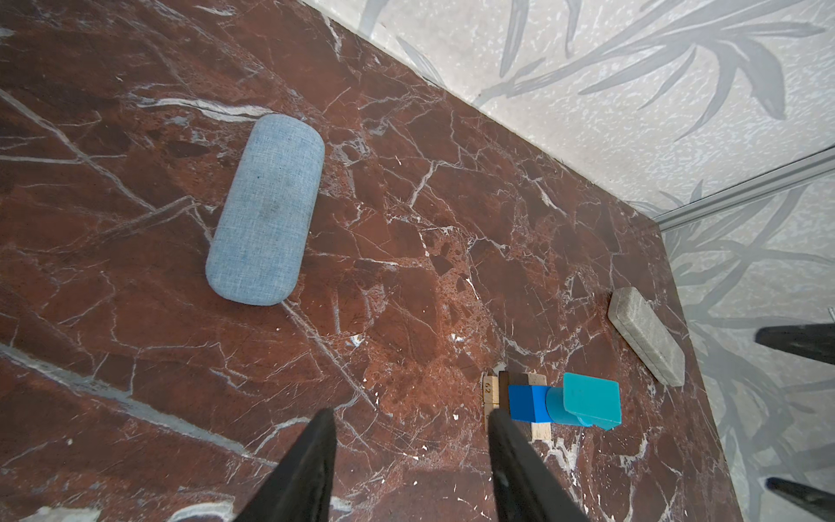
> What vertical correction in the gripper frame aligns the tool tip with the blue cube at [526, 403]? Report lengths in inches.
Down: 5.8 in.
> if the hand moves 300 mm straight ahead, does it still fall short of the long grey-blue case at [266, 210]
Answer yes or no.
No.
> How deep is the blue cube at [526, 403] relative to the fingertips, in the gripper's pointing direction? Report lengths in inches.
Approx. 5.0 in.
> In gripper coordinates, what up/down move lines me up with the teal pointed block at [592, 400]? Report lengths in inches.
Down: 4.6 in.
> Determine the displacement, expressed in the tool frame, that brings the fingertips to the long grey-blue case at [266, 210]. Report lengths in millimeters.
Left: 110 mm, up: 20 mm, forward: 153 mm.
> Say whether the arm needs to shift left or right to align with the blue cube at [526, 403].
Right.
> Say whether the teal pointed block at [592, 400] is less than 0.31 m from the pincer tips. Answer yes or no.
Yes.
